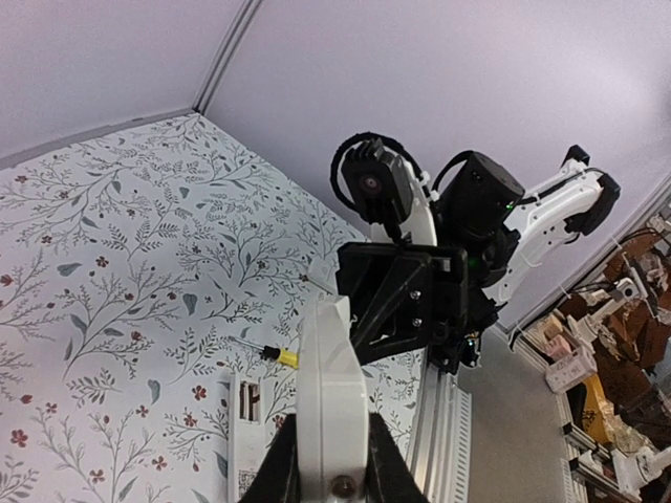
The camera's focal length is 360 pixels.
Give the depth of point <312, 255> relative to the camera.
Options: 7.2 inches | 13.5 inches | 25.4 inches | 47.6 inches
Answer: 25.4 inches
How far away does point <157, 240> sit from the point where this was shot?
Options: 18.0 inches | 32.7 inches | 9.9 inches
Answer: 18.0 inches
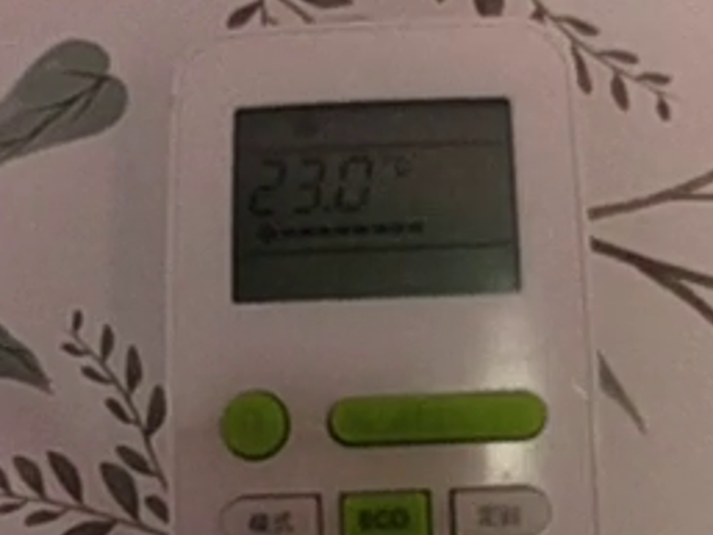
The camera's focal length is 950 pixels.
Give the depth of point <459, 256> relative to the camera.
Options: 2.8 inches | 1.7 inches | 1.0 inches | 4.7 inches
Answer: 4.7 inches
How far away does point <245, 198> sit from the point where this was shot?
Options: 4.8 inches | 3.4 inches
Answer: 4.8 inches
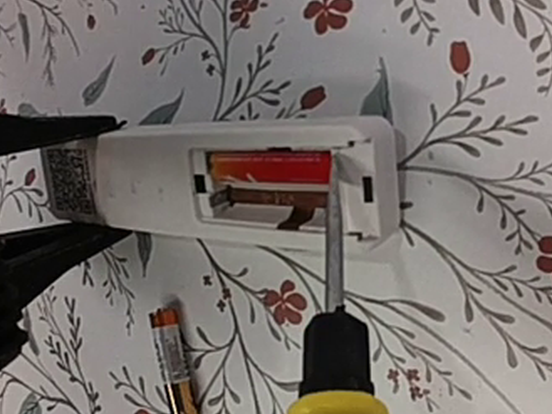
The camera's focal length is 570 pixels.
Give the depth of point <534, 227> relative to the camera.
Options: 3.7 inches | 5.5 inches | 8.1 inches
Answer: 5.5 inches
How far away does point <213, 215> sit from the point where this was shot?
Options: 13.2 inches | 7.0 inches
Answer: 7.0 inches
